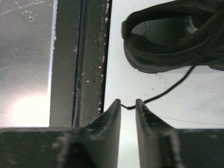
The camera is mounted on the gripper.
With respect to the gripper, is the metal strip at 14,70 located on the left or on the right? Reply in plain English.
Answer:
The answer is left.
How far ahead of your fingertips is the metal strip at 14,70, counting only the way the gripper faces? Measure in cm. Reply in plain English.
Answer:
About 17.1 centimeters, forward only.
